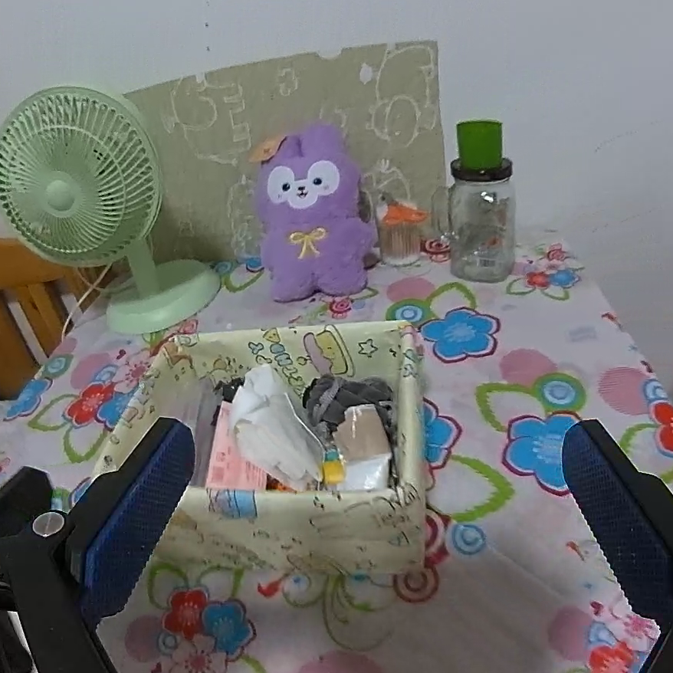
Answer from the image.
### If a laser dot intended for the green desk fan fell on the purple plush bunny, would the dot be off to the left or right of where it should be?
right

### Is the claim 'the green desk fan is not on the left side of the photo' correct?
no

